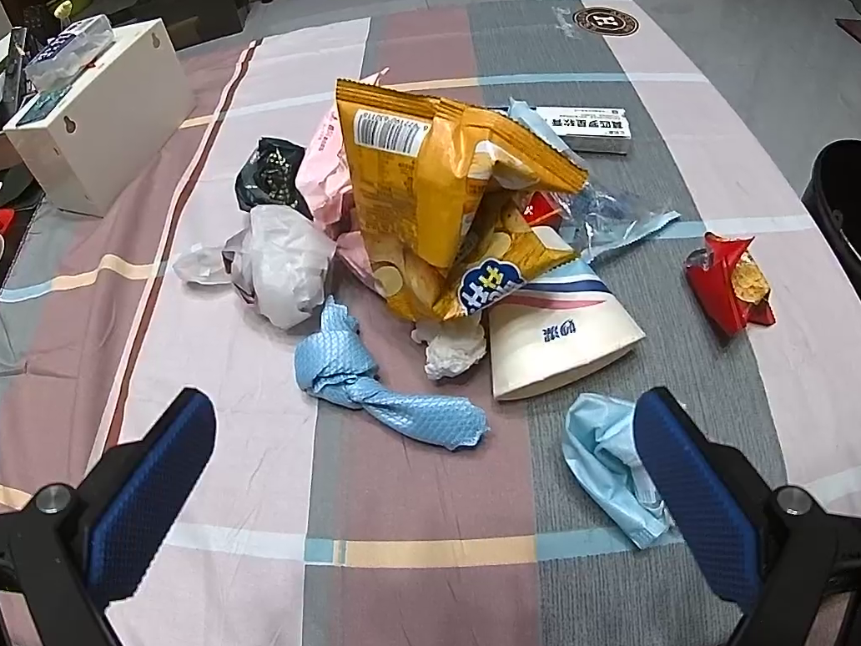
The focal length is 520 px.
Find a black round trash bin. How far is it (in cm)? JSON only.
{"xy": [858, 211], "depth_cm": 43.2}
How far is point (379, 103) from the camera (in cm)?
25.0
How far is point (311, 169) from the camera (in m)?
0.355
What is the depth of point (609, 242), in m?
0.347
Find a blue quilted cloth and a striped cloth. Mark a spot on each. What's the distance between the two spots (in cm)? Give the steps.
Blue quilted cloth: at (334, 365), depth ≈ 29.2 cm
Striped cloth: at (339, 568), depth ≈ 23.8 cm
Offset across the image ≈ 10.5 cm
Depth offset = 29.2 - 23.8 = 5.4 cm
Distance = √(offset across the image² + depth offset²) = √(10.5² + 5.4²) = 11.8 cm
